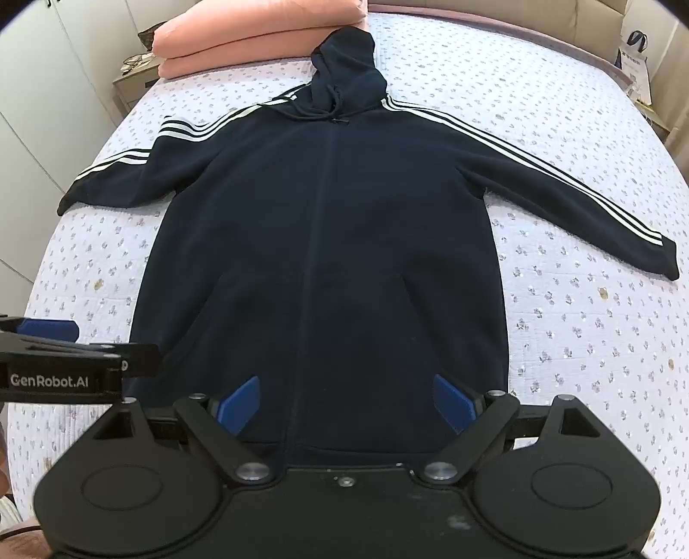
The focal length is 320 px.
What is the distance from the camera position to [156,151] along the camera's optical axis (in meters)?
0.48

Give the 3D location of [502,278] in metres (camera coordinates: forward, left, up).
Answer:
(0.430, -0.224, 0.032)

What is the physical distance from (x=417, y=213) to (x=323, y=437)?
338 mm

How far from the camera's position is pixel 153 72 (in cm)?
105.3

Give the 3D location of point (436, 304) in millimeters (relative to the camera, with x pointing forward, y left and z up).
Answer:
(401, -111, -6)

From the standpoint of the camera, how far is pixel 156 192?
0.49m

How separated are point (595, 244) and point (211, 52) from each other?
1.07m

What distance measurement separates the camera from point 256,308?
405mm

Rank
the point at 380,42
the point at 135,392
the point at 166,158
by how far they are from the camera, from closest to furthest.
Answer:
1. the point at 135,392
2. the point at 166,158
3. the point at 380,42

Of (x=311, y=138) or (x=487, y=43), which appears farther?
(x=487, y=43)

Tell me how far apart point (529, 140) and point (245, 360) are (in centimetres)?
70.8

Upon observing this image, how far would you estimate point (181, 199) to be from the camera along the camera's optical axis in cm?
48.6

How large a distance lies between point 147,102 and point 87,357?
0.95 meters

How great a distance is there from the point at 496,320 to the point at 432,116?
434 mm

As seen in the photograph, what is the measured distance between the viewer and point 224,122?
1.860 ft

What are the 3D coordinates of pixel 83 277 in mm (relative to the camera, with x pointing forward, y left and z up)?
(446, 499, 42)

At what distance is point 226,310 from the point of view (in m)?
0.40

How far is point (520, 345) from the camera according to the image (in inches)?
15.41

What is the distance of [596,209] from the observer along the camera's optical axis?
0.46m

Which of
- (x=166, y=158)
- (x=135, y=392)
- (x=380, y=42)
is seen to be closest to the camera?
(x=135, y=392)

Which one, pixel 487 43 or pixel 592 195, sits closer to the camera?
pixel 592 195

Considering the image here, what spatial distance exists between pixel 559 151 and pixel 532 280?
0.39 metres

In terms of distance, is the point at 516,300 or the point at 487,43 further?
the point at 487,43
